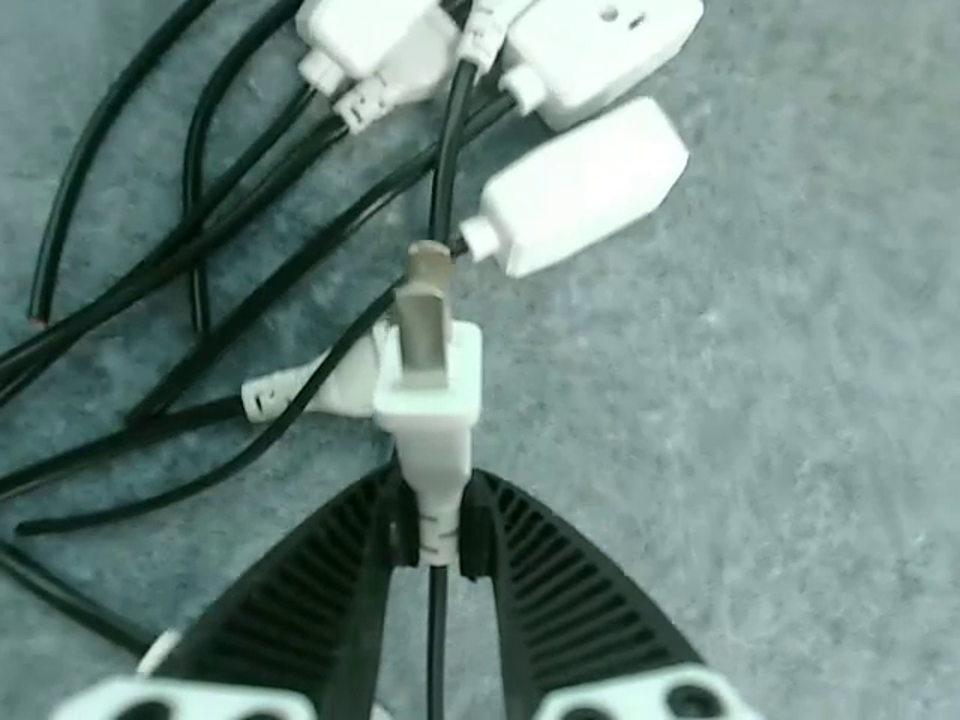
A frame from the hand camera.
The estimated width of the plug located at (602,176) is 0.027 metres.
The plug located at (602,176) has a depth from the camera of 0.156 metres.
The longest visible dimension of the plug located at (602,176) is 0.056 metres.
